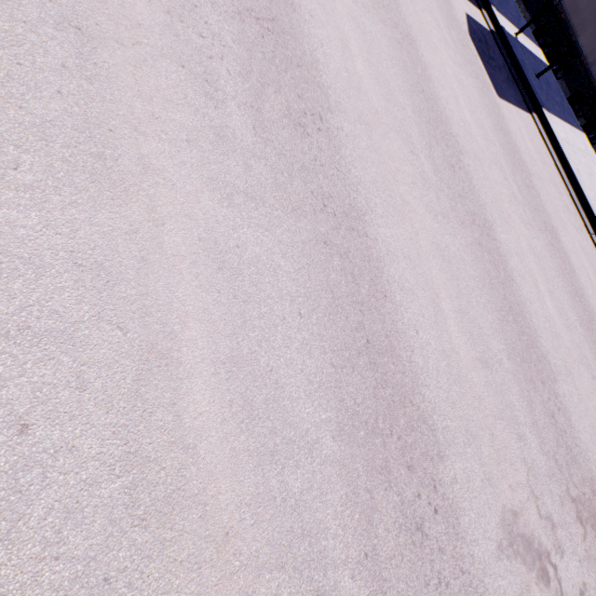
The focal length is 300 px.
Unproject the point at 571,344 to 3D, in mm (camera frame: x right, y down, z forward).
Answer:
(5915, 998, 6449)

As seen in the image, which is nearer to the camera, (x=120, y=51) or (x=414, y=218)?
(x=120, y=51)

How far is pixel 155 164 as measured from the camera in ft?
9.34

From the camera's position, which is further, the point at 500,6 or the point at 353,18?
the point at 500,6

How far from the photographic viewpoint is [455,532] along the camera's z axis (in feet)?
10.9

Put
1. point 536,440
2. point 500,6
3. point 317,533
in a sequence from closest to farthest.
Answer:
point 317,533 < point 536,440 < point 500,6

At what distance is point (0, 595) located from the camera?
5.31ft

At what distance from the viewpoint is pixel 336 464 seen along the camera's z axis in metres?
2.84

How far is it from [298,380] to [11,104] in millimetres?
3318

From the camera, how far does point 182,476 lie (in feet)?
7.20

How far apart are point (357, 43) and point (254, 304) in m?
5.87

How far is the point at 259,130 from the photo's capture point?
367cm

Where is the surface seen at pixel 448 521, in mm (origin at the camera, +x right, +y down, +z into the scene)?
(1669, 2475, 3307)

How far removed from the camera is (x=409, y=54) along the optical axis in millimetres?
6824

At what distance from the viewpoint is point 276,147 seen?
373cm

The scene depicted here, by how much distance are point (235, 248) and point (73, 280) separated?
4.44ft

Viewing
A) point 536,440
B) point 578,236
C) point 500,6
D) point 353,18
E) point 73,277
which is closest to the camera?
point 73,277

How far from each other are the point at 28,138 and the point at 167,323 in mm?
1820

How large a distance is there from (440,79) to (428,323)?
22.1 ft

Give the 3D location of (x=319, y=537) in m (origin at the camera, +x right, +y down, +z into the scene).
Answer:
(0.19, 2.06, 2.56)

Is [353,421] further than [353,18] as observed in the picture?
No

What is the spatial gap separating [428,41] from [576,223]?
23.7ft

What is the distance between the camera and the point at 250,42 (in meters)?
4.10
